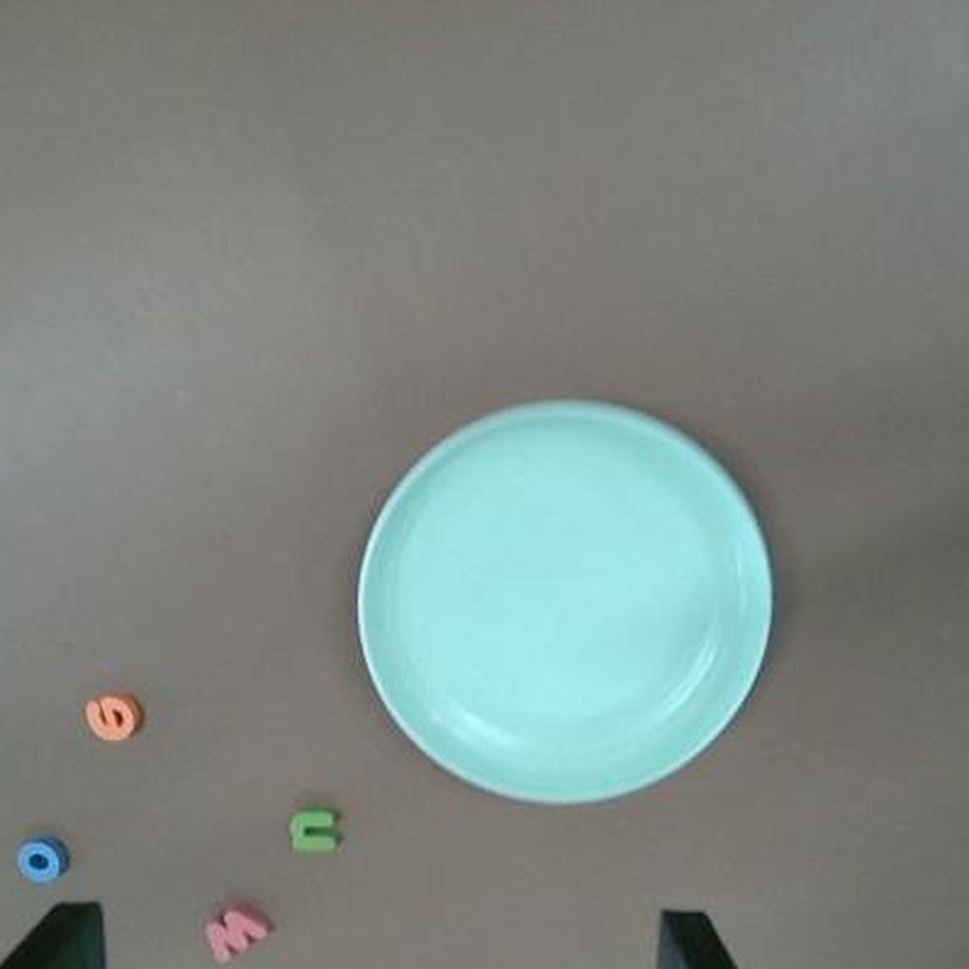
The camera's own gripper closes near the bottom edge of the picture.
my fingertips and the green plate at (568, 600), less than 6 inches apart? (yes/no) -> No
